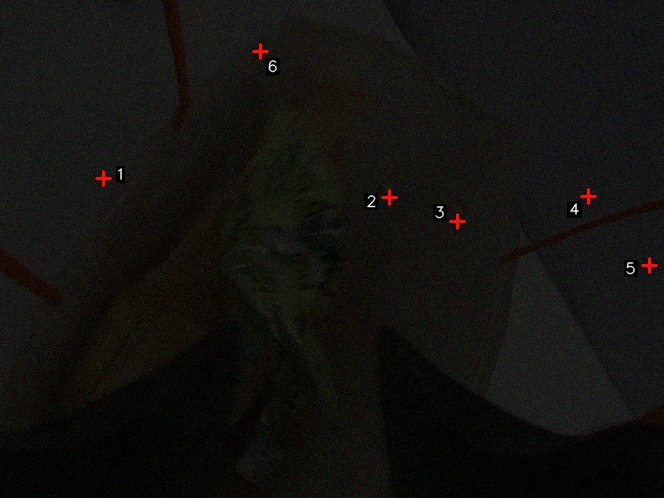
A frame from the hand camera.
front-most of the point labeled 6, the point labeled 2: The point labeled 6.
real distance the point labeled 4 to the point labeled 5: 8.8 cm.
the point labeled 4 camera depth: 51.1 cm.
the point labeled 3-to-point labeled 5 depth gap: 22.4 cm.
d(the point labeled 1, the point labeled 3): 30.2 cm.
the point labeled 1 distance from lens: 42.0 cm.
